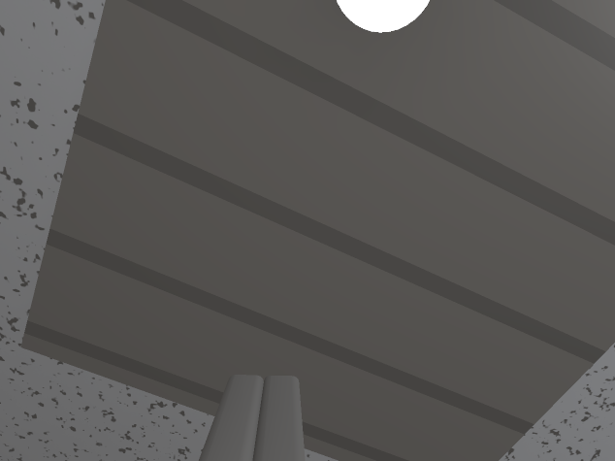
How far are the gripper fingertips from the spot at pixel x=527, y=370? Round it. -> The distance separating the spot at pixel x=527, y=370 from the fingertips is 8 in.
How far is the spot at pixel x=201, y=224 from where the fingertips are? Round it. -> Measured from the fingertips, the spot at pixel x=201, y=224 is 5 in away.
For the fingers to point straight at the spot at pixel x=505, y=172, how much horizontal and vertical travel is needed? Round it. -> Relative to where the gripper currently aims, the spot at pixel x=505, y=172 lies 3 in to the right and 0 in up.
Need depth of the spot at pixel x=505, y=172 from the camera. Round it. -> The spot at pixel x=505, y=172 appears at a camera distance of 8 in.
